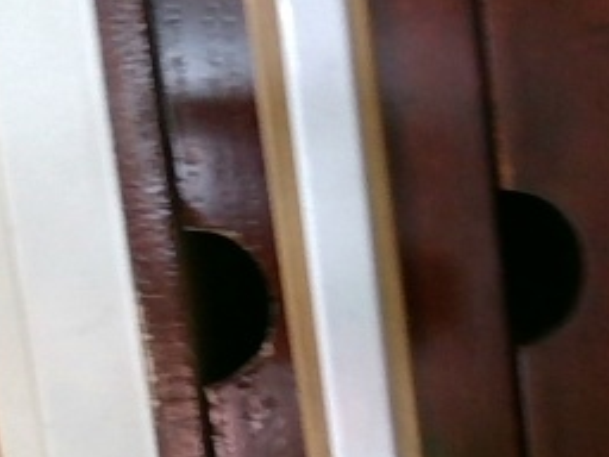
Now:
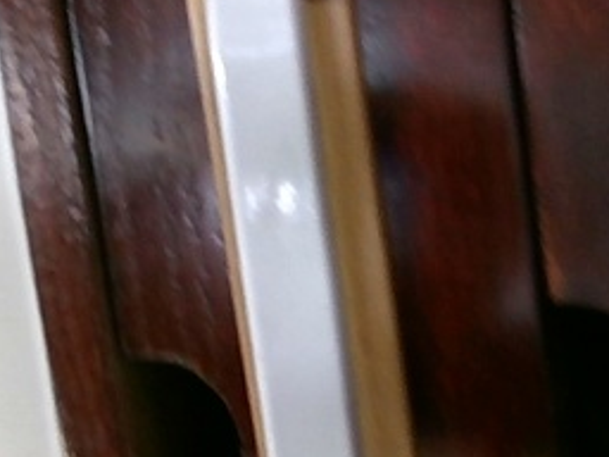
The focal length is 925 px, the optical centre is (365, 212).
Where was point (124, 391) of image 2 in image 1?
[183, 257]
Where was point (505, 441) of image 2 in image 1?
[467, 292]
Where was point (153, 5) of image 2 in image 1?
out of view
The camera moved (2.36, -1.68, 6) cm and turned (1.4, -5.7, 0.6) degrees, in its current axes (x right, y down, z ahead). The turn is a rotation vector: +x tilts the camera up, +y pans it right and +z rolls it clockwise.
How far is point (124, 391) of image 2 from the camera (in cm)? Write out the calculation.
In image 1: (183, 257)
Lens distortion: small
With the camera's turn undone = (183, 257) rotated by (-1.4, 5.7, -0.6) degrees = (277, 280)
Parallax in x = 277 - 124 = 153 px
Pixels from centre = 277 - 365 = -88 px
Depth = (focal length × move right - pixels from centre × move ahead) / parallax = (925 × 2.36 - (-88) × 6) / 153 = (2183 - (-528)) / 153 = 2711 / 153 = 17.7 cm
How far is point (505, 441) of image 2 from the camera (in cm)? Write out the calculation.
In image 1: (467, 292)
Lens distortion: small
With the camera's turn undone = (467, 292) rotated by (-1.4, 5.7, -0.6) degrees = (563, 315)
Parallax in y = 315 - 441 = -126 px
Pixels from centre = 315 - 212 = 103 px
Depth = (focal length × move down - pixels from centre × move ahead) / parallax = (925 × (-1.68) - 103 × 6) / (-126) = (-1554 - 618) / (-126) = -2172 / (-126) = 17.2 cm
